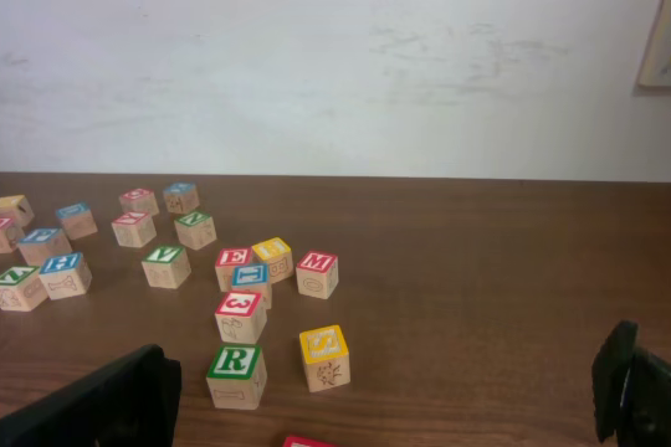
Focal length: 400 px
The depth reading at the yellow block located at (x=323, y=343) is 28.9cm.
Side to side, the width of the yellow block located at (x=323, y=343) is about 3.0cm.
